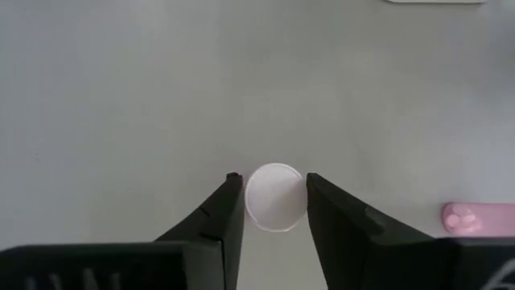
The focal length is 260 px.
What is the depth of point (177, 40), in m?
0.17
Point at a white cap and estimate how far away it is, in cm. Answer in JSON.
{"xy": [276, 192], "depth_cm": 9.8}
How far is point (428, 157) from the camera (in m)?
0.18
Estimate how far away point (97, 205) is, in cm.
14.3
